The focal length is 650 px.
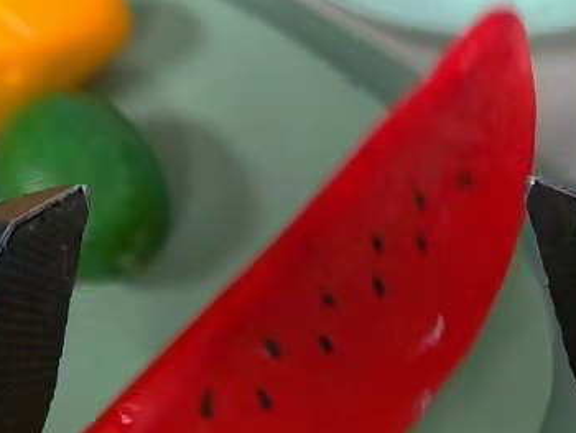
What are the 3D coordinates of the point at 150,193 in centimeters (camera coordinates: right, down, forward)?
(-4.4, -0.7, 20.4)

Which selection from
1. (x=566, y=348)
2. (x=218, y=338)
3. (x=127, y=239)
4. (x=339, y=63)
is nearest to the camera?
(x=566, y=348)

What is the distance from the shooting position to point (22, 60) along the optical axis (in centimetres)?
22.4

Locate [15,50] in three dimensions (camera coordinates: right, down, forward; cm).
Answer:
(-9.8, -6.0, 22.2)

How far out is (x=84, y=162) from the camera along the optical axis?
0.195m

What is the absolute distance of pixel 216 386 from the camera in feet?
0.437

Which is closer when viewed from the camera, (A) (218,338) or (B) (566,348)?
(B) (566,348)

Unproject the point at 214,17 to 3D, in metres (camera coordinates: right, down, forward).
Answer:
(-0.030, -0.083, 0.262)

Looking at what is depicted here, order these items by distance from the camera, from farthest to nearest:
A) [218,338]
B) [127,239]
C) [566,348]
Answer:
[127,239]
[218,338]
[566,348]

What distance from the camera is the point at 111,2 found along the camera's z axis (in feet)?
0.764

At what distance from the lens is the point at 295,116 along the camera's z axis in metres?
0.237

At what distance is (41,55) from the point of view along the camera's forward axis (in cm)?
22.5

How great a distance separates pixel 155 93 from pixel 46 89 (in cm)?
4.2

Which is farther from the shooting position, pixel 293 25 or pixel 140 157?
pixel 293 25

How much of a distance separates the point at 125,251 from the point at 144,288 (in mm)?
22

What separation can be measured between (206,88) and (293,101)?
3.5 centimetres

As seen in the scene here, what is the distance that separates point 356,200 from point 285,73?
0.371 feet

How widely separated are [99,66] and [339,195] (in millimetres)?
141

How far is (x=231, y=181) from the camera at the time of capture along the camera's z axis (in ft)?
0.758

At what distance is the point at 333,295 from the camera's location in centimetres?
14.9

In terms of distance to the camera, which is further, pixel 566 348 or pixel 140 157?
pixel 140 157

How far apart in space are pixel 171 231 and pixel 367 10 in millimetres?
111

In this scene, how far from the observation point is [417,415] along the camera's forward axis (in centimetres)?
18.0
